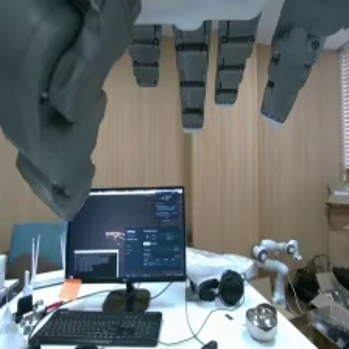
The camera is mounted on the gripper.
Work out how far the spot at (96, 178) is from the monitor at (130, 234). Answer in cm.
182.4 cm.
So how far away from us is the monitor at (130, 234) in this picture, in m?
0.991 m.
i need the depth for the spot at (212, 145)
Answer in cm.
262.9 cm.
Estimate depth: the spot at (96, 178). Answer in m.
2.631 m.
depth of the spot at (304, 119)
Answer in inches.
120.0 in.
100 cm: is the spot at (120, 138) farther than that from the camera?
Yes.
